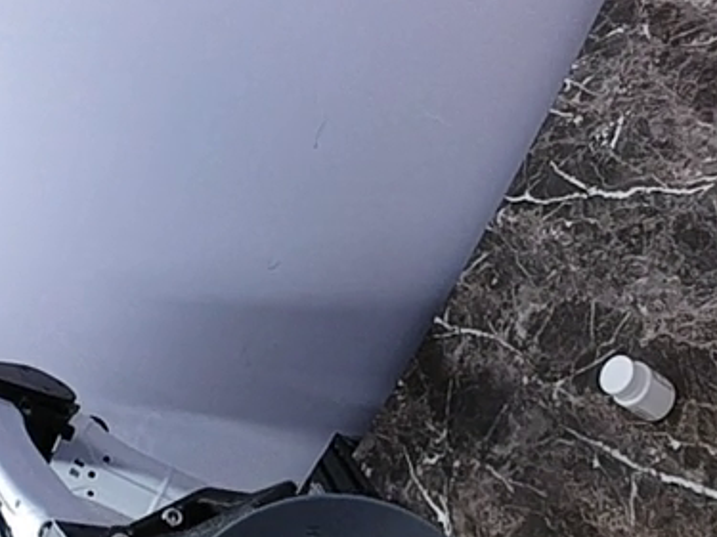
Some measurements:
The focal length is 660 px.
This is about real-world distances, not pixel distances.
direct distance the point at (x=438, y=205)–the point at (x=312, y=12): 27.0 centimeters
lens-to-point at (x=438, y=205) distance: 77.8 centimeters
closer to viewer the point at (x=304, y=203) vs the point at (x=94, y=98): the point at (x=94, y=98)
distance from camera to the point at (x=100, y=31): 60.0 centimeters
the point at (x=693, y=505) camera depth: 38.5 centimeters
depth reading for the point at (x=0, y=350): 63.9 centimeters
